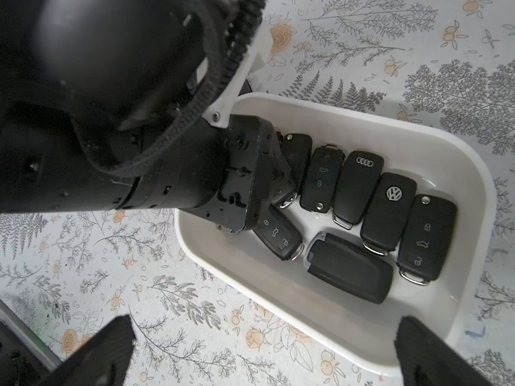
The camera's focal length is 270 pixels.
For someone looking through this camera's viewfinder, is the shallow white rectangular storage box at [355, 325] on their right or left?
A. left
B. right
Answer: B
Does a rightward nudge carry the car key at [426, 239] toward the centre or away from the centre of the image?
A. away from the centre
B. toward the centre
Answer: A
To push the shallow white rectangular storage box at [355, 325] off the nearer of the photo's left and right edges, which side of it do I poke, right or left?
A. left
B. right
Answer: A
